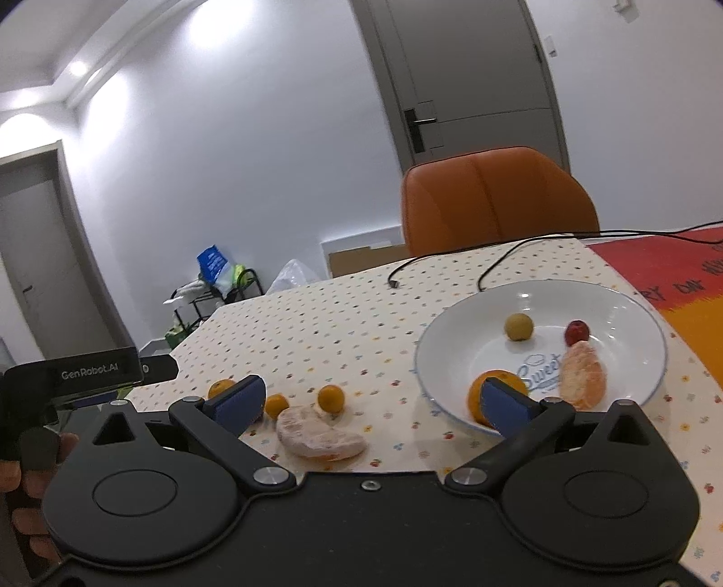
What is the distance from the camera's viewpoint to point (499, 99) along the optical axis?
4.582ft

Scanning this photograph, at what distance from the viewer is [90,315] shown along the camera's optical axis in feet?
6.711

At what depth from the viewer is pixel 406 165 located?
1.626 metres

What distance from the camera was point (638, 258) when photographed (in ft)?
1.232

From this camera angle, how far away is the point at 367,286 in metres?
0.546

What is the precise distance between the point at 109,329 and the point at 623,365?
10.290 ft

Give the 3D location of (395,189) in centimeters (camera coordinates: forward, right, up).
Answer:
(169.9, 12.2, 56.8)

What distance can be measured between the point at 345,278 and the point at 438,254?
170 mm

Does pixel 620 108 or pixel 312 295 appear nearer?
pixel 312 295

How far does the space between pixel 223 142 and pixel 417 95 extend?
1.126 meters

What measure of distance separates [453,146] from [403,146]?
0.250m

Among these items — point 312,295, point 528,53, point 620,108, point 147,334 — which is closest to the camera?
point 312,295

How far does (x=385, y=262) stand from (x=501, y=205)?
1.114m

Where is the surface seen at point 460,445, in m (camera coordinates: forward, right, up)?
(0.219, 0.063, -0.105)

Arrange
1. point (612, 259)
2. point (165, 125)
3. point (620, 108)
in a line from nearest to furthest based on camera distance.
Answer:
point (612, 259) → point (620, 108) → point (165, 125)

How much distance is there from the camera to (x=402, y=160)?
162.1cm

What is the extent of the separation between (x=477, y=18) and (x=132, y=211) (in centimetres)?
254.4

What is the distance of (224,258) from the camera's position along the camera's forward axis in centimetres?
200.5

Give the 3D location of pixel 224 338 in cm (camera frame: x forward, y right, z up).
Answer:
(51.1, -23.9, -6.5)

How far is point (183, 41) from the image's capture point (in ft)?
4.651

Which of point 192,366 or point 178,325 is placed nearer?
point 192,366

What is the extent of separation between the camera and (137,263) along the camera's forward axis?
7.038 feet

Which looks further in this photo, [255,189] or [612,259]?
[255,189]
